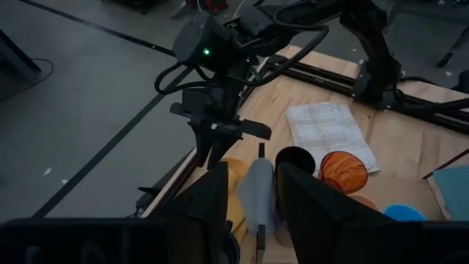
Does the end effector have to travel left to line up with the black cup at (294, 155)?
No

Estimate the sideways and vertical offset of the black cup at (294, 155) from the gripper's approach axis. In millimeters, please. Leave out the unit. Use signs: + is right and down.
[108, 151]

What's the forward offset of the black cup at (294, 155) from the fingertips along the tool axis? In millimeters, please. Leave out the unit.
349

